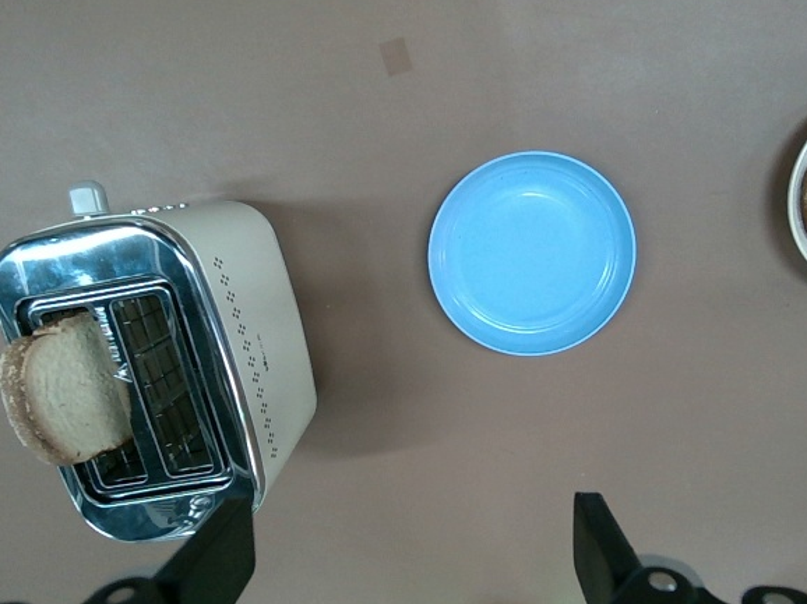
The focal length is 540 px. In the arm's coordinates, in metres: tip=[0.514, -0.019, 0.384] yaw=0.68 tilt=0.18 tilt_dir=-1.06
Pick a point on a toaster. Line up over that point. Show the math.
Toaster: pixel (184, 283)
Where the gripper would land: (451, 262)
Offset right in the image ≈ -0.177 m
Offset up in the image ≈ 0.022 m (as if seen from straight overhead; perspective puts the point's pixel below the landing spot)
Image right, in the arm's axes = (cos(yaw), sin(yaw)) = (cos(0.68), sin(0.68)) = (0.778, 0.629)
Image up, in the arm's axes = (-sin(yaw), cos(yaw)) = (-0.629, 0.778)
Move = offset right × image right + offset up × image up = -0.177 × (0.778, 0.629) + 0.022 × (-0.629, 0.778) = (-0.152, -0.094) m
Goal = tip + move = (0.514, -0.019) + (-0.152, -0.094) = (0.362, -0.113) m
Length of the move = √((-0.152)² + (-0.094)²) = 0.179 m
Lined up to begin with (within 0.02 m)? 0.179 ≥ 0.02, so no
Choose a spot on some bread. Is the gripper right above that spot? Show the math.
Bread: pixel (66, 402)
Where the gripper would land: (451, 262)
Offset right in the image ≈ -0.260 m
Offset up in the image ≈ -0.055 m
Image right, in the arm's axes = (cos(yaw), sin(yaw)) = (cos(0.68), sin(0.68)) = (0.778, 0.629)
Image up, in the arm's axes = (-sin(yaw), cos(yaw)) = (-0.629, 0.778)
Move = offset right × image right + offset up × image up = -0.260 × (0.778, 0.629) + (-0.055) × (-0.629, 0.778) = (-0.168, -0.206) m
Goal = tip + move = (0.514, -0.019) + (-0.168, -0.206) = (0.346, -0.225) m
Length of the move = √((-0.168)² + (-0.206)²) = 0.266 m
Lined up (within 0.02 m)? 0.266 ≥ 0.02, so no
